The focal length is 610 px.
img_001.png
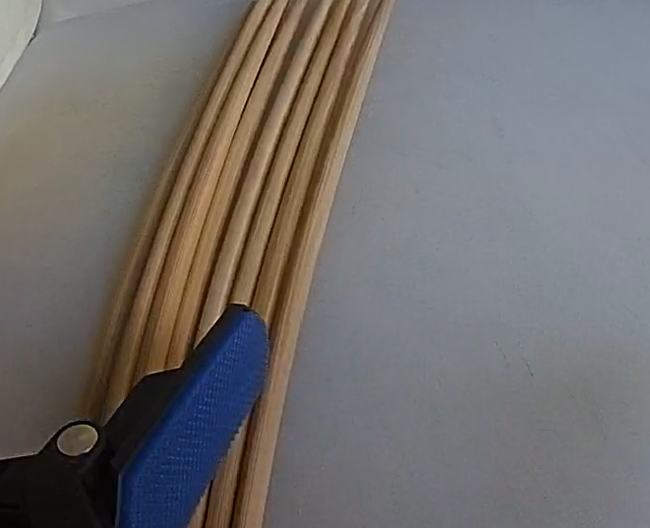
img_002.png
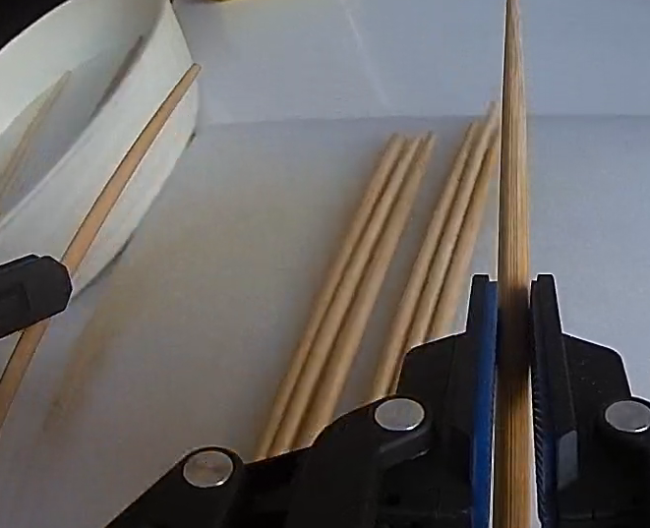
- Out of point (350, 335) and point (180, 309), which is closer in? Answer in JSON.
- {"result": "point (350, 335)"}
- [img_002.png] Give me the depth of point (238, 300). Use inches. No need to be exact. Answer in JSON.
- {"result_in": 11}
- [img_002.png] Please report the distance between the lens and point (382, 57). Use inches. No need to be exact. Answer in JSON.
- {"result_in": 14}
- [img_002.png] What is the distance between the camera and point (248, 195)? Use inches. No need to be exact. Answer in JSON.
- {"result_in": 12}
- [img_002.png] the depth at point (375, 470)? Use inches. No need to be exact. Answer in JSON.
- {"result_in": 3}
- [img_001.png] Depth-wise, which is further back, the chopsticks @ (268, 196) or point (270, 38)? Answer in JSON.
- {"result": "point (270, 38)"}
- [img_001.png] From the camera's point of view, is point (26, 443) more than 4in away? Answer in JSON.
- {"result": true}
